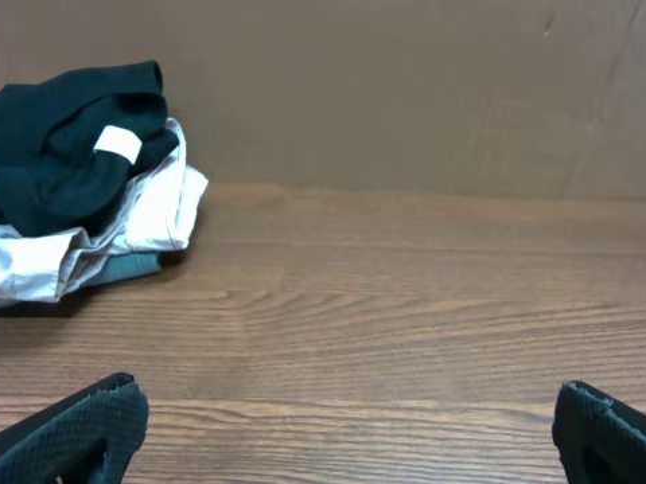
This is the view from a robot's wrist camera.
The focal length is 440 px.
**For the black garment at column 15, row 170, what's the left/right correction for the gripper (cm)? Round it.**
left: 25

**Work out how far the gripper fingertips are from the white label. Answer in cm. Round it.**
35

**How far is the black garment at column 15, row 170 beyond where the jaws currently end, along the gripper axis (cm)? Round it.**
24

